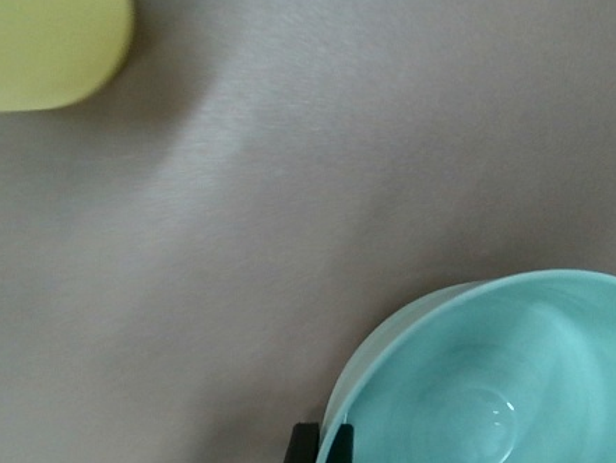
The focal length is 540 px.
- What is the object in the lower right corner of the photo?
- It is a round, open container that looks like a bowl or cup.
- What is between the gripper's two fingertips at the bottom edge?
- The rim of the teal container
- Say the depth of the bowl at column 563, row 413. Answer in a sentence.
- In this image, the depth of the bowl at column 563, row 413 is roughly 16.9 cm.
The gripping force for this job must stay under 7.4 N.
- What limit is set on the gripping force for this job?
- The gripping force must stay under 7.4 N.
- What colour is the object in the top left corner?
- Pale yellow
